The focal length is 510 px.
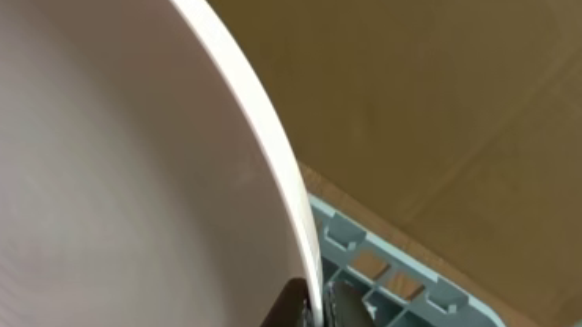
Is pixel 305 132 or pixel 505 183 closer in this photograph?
pixel 505 183

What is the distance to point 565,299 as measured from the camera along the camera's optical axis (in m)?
0.527

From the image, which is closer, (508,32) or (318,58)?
(508,32)

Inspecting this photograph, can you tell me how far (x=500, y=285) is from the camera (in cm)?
54.7

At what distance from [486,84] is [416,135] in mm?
85

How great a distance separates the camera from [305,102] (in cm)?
53.3

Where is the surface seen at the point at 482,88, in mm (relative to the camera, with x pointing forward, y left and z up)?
(459, -177, 69)

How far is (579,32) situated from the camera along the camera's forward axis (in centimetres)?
41.0

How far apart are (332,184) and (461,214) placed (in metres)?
0.139

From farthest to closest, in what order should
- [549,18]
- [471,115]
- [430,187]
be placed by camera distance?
[430,187] → [471,115] → [549,18]

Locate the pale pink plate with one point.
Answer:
[7, 156]

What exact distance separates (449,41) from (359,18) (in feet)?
0.283

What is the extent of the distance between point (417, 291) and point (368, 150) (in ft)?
0.575

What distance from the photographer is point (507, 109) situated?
1.506ft

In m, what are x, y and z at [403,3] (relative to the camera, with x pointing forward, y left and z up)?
(0.452, -0.103, 0.146)

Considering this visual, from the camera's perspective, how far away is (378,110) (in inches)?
19.88

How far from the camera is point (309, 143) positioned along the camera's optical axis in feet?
1.810

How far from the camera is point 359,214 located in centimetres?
54.7
